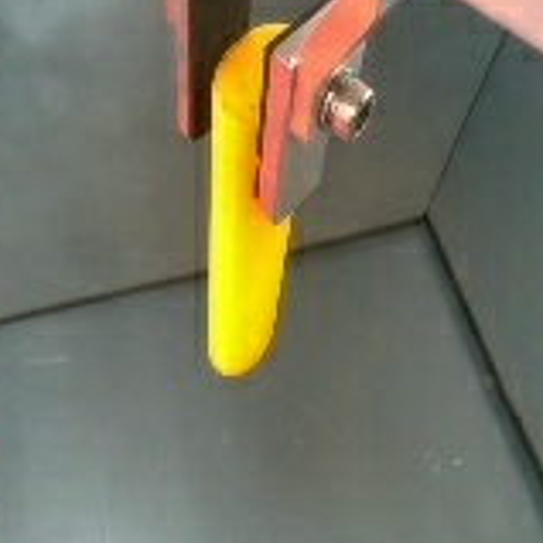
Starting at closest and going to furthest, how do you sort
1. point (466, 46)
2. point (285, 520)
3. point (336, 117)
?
point (336, 117), point (285, 520), point (466, 46)

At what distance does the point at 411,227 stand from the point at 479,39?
0.356 feet

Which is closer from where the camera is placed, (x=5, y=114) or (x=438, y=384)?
(x=5, y=114)

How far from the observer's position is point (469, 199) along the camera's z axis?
0.388 metres

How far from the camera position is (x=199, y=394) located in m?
0.338

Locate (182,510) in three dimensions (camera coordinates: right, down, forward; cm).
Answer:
(-5.1, 10.3, 30.6)

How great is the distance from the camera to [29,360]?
0.337 m

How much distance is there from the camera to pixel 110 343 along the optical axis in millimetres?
348

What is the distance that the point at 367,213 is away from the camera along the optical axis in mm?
397

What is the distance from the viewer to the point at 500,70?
0.382 metres

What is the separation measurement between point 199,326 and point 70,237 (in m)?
0.098

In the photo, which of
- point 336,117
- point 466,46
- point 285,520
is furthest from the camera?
point 466,46

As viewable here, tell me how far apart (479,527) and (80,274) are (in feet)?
0.887

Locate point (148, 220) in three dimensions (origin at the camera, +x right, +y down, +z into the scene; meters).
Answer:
(-0.084, -0.026, 0.356)

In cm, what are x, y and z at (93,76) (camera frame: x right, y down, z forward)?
(-11.3, -9.3, 33.0)

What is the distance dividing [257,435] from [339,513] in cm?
5.8

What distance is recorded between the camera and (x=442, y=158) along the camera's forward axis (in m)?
0.403

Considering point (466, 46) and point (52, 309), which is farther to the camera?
point (466, 46)

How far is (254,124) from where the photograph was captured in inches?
5.41

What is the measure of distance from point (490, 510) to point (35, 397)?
0.277m

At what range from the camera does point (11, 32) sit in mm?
312

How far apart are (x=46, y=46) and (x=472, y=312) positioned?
0.306 meters

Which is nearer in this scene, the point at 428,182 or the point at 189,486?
the point at 189,486
